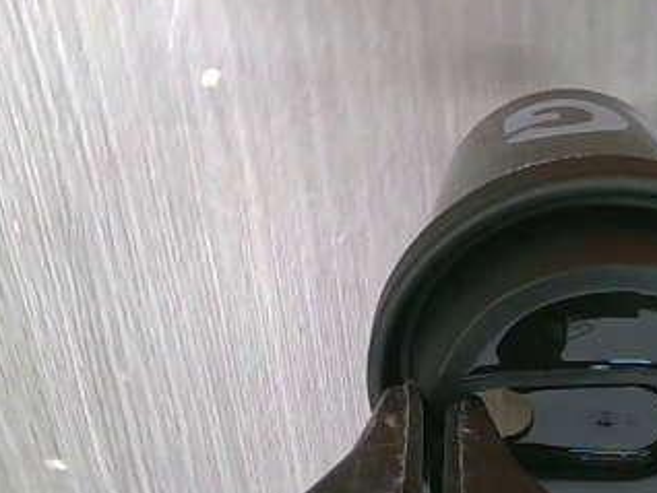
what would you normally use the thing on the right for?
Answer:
holding a drink
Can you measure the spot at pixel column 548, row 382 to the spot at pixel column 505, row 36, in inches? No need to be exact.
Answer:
9 inches
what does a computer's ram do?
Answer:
holds data temporarily while it's in use
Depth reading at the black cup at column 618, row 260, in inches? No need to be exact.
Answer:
5 inches
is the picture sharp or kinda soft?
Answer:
it's a bit soft and grainy.
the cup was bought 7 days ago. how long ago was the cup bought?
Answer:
it was bought 7 days ago.
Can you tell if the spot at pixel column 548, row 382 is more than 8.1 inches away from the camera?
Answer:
nope
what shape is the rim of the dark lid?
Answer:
round
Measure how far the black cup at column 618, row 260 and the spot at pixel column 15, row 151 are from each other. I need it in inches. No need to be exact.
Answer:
11 inches
